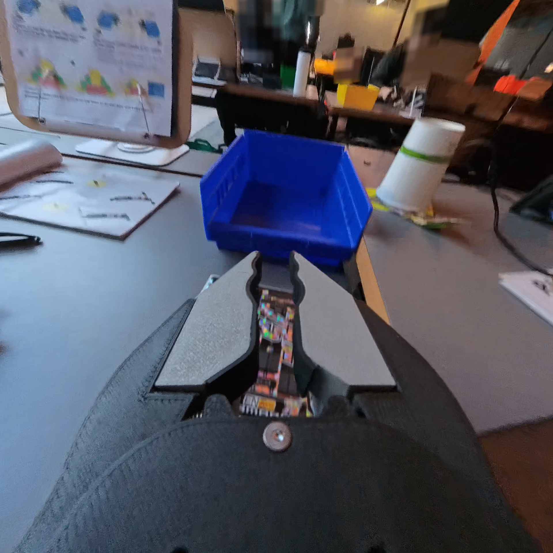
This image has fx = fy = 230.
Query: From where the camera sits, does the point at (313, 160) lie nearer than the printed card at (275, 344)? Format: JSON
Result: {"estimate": false}
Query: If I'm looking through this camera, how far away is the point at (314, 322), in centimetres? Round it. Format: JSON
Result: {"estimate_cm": 8}
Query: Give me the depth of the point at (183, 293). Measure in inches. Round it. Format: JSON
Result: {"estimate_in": 11}
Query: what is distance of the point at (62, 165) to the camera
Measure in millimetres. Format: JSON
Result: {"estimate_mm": 475}
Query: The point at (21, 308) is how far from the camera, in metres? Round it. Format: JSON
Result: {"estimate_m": 0.25}
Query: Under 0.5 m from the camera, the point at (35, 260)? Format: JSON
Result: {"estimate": true}
